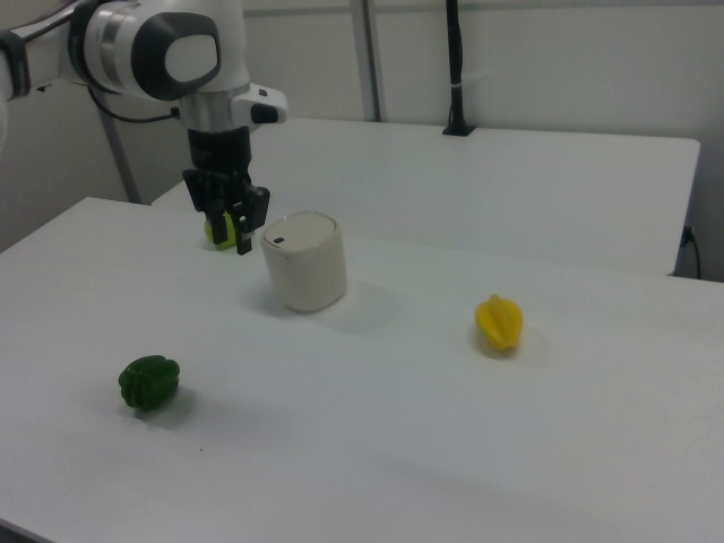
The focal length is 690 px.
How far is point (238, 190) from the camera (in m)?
0.867
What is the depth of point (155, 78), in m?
0.699
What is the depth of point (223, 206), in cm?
93.3
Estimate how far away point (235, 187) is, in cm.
86.7
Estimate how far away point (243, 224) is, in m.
0.897
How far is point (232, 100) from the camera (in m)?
0.801
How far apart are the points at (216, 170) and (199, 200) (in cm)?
9.7
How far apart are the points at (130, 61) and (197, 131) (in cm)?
16.8
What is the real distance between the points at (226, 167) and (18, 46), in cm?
25.8
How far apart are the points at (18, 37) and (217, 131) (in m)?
0.230
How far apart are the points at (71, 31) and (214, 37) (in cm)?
14.8
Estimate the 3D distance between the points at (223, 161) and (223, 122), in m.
0.051
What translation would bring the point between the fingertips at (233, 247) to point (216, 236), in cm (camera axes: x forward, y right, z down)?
-0.2, -2.3, -1.4
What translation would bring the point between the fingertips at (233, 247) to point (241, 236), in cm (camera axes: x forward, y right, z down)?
-3.3, 1.7, -1.2
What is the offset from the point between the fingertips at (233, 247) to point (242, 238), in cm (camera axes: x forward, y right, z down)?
-3.4, 1.8, -1.1
